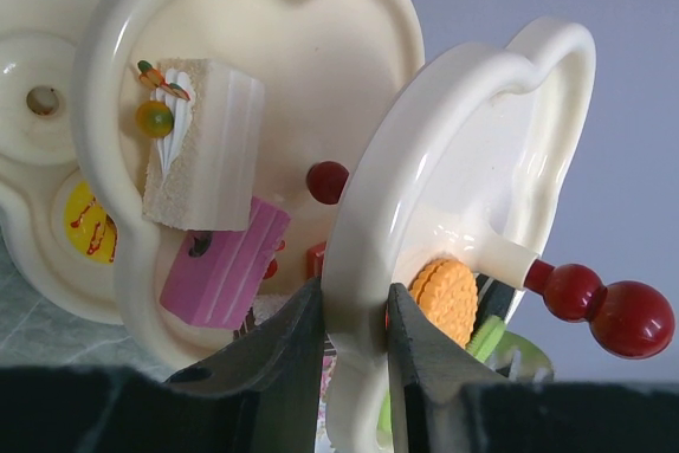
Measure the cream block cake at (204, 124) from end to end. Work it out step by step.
Physical size ≈ 6.7 cm
Edges: (193, 229), (211, 59)
Size in pixels = √((211 − 193)² + (229 − 59)²) = 171 px
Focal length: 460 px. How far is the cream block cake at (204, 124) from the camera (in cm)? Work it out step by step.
Depth = focal length × physical size / size in pixels = 460 × 6.7 / 171 = 18.0 cm
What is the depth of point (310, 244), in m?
0.267
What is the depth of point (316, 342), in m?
0.122
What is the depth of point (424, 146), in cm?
11.7
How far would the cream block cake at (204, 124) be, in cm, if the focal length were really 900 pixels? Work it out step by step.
Depth = focal length × physical size / size in pixels = 900 × 6.7 / 171 = 35.3 cm
